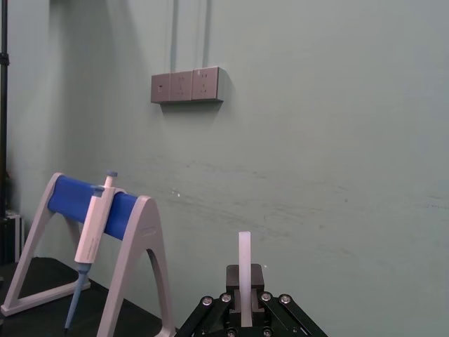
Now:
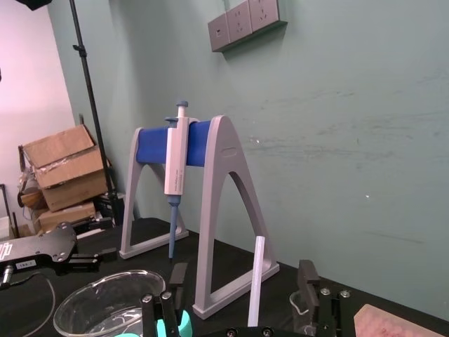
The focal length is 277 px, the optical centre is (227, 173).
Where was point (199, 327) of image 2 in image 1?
out of view
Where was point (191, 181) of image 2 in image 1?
hidden
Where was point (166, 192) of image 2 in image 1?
[77, 259]
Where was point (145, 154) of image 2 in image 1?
[60, 204]
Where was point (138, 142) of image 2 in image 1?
[54, 189]
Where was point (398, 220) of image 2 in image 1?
[286, 291]
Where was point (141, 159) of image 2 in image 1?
[53, 208]
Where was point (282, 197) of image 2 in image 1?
[192, 253]
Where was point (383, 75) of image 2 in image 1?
[290, 169]
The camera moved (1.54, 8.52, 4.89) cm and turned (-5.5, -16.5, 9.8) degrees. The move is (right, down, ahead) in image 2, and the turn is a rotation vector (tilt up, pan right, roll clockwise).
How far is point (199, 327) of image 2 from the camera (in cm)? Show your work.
Match in image 1: out of view, so can't triangulate
Depth: about 36.8 cm
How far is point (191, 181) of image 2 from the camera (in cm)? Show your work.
Match in image 1: hidden, so can't triangulate
Depth: about 113.9 cm
